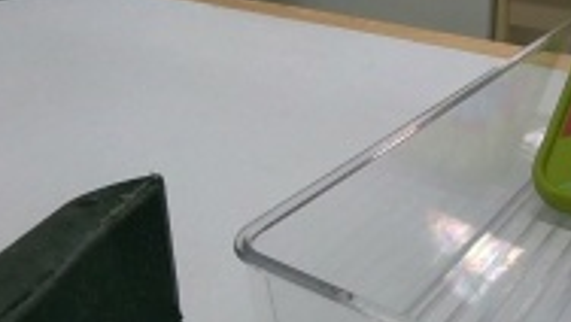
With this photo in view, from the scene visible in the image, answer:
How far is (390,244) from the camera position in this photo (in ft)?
0.703

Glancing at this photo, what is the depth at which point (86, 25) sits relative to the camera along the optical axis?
1.985ft

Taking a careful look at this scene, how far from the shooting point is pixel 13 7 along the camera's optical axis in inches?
26.43

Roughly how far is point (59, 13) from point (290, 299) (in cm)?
55.5

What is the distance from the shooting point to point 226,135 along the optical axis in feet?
1.263

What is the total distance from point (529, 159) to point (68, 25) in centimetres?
44.2

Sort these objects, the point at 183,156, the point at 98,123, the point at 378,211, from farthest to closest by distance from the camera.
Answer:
the point at 98,123, the point at 183,156, the point at 378,211

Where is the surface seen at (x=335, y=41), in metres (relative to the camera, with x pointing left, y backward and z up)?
(-0.042, -0.528, 0.095)

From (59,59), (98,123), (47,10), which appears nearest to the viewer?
(98,123)

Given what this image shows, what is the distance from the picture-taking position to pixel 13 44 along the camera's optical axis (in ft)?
1.862

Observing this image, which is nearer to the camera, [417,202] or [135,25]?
[417,202]

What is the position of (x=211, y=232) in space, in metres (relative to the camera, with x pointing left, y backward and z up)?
(0.030, -0.297, -0.031)

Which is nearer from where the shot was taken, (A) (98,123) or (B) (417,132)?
(B) (417,132)

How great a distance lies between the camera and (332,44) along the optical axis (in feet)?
1.699

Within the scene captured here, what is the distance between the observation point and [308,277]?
14.7cm

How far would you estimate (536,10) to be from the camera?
4.878 ft

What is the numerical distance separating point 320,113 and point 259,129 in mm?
38

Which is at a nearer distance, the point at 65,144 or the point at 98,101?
the point at 65,144

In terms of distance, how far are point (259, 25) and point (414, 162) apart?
383 mm

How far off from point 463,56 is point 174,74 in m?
0.205

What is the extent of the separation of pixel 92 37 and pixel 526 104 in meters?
0.393

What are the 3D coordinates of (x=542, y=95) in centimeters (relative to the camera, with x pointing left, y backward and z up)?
(-12.0, -29.3, 3.1)

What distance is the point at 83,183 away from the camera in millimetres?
348
